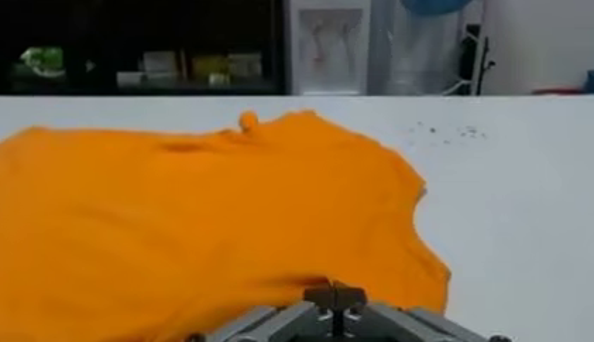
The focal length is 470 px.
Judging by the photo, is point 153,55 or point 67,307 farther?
point 153,55

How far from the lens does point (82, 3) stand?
142.7cm

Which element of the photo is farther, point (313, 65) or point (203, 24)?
point (203, 24)

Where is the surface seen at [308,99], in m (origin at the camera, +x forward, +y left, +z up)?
(0.779, -0.019, 0.118)

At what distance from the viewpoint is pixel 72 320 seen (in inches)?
13.15

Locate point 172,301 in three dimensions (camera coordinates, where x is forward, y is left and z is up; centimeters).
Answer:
(35.4, 9.4, -9.9)

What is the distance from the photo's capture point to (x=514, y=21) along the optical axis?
6.637 ft

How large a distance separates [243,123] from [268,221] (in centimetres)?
23.2

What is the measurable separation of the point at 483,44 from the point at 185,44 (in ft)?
4.028

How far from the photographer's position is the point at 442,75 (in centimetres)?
212.4

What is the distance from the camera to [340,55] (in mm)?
1779

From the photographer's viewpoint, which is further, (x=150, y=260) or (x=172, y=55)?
(x=172, y=55)

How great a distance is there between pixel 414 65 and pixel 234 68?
0.802m

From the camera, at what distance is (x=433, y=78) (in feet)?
6.999

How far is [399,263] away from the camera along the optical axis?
39.1 centimetres

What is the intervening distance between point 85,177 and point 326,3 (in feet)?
4.342

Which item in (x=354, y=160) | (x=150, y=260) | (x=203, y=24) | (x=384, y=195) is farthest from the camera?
(x=203, y=24)

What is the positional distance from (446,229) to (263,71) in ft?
5.541

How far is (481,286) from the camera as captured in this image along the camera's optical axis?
37.1 cm

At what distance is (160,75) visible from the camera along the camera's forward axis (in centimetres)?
205.9

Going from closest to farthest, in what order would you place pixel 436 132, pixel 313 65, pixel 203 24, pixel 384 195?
pixel 384 195
pixel 436 132
pixel 313 65
pixel 203 24

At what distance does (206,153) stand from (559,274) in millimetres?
413

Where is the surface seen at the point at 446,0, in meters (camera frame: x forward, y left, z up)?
(1.588, -0.510, 0.577)
